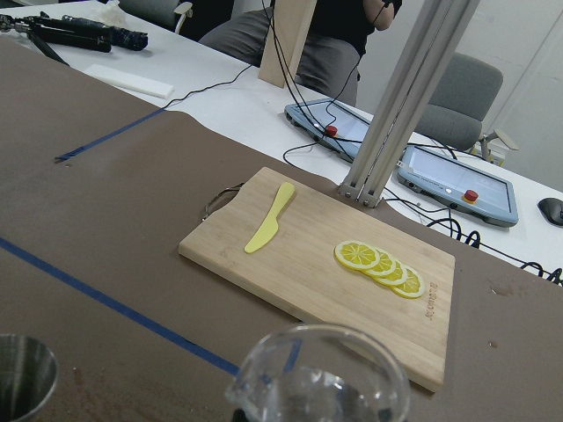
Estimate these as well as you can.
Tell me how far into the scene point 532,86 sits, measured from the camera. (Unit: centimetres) 217.3 cm.
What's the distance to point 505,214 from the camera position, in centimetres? 95.8 cm.
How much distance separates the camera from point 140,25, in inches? 54.9 in.
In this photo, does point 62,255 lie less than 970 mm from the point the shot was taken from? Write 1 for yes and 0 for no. 1
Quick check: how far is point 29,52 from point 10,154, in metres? 0.367 m.
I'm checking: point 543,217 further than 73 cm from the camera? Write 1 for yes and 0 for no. 1
